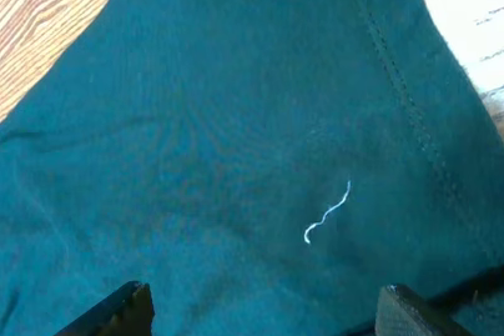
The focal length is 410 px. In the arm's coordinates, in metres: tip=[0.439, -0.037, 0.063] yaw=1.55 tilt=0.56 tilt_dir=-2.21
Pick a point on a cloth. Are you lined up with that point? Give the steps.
Cloth: at (257, 84)
Spot straight below the gripper: (347, 227)
Error right in the image ~ -0.040 m
Error up in the image ~ 0.056 m
Image right, in the arm's axes = (cos(yaw), sin(yaw)) = (cos(1.55), sin(1.55)) = (0.021, 1.000)
Image up, in the arm's axes = (-sin(yaw), cos(yaw)) = (-1.000, 0.021)
Move = error right * image right + error up * image up = -0.040 * (0.021, 1.000) + 0.056 * (-1.000, 0.021) = (-0.057, -0.039) m
Target = tip + move = (0.439, -0.037) + (-0.057, -0.039) = (0.382, -0.076) m
Length of the move = sqrt((-0.057)**2 + (-0.039)**2) = 0.069 m
Lined up (within 0.02 m)? 0.069 >= 0.02, so no
